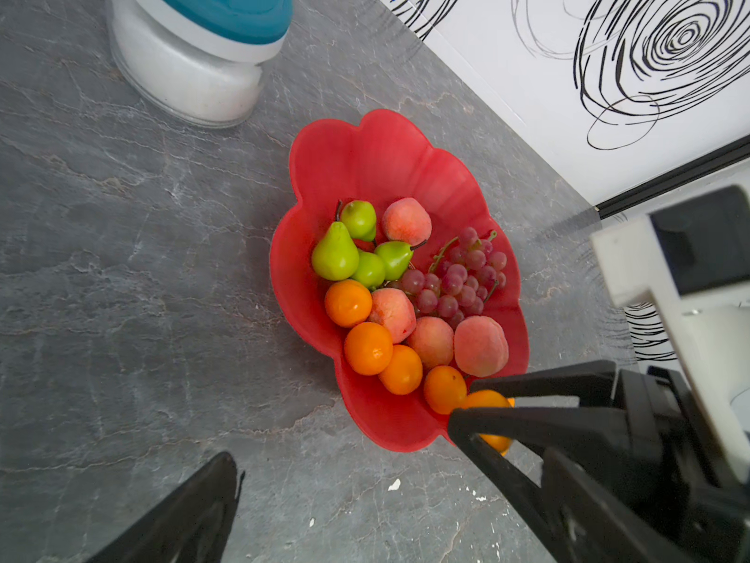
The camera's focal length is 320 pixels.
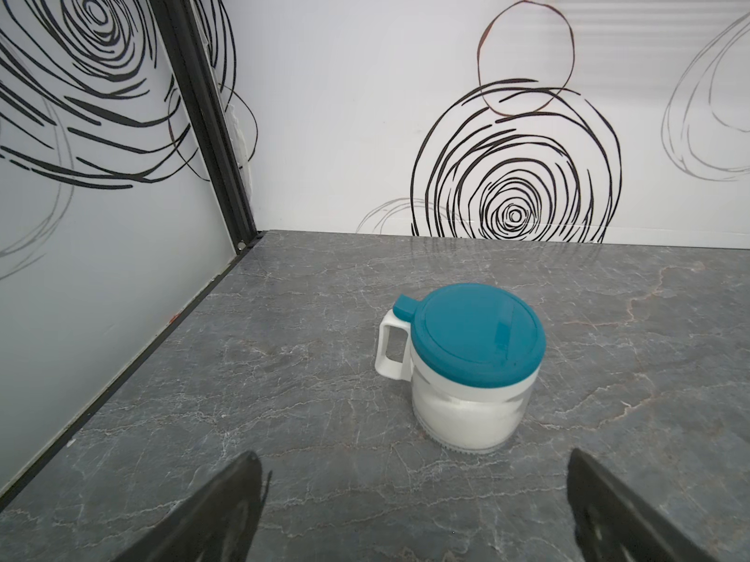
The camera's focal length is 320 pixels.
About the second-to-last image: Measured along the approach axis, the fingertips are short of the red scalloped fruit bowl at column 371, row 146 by 21.9 centimeters.
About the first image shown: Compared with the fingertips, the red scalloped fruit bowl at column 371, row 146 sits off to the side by 1.2 centimeters to the left.
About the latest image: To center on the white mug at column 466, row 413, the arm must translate right.
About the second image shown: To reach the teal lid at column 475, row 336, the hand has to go right.
